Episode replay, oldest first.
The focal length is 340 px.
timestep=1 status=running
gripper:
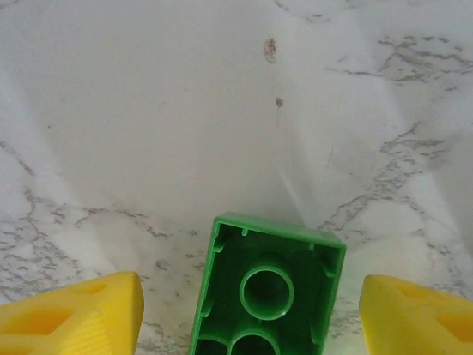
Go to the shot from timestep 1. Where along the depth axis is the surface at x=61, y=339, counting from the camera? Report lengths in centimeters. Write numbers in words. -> six centimetres
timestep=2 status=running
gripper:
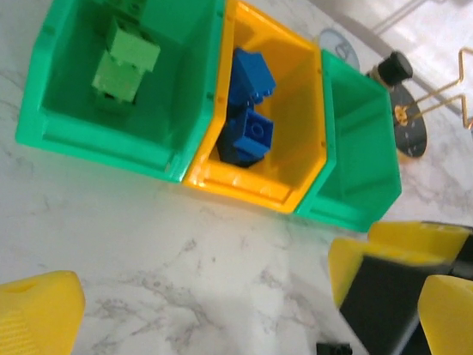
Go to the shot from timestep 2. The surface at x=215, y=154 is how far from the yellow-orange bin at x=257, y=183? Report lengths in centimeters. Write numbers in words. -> six centimetres
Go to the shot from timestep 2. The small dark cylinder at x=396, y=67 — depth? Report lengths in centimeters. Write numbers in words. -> forty-one centimetres
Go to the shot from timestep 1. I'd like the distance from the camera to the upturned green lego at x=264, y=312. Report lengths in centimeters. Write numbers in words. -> eight centimetres
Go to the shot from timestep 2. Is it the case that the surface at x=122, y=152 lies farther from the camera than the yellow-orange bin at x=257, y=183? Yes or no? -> no
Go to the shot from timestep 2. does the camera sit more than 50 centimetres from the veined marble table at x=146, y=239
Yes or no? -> no
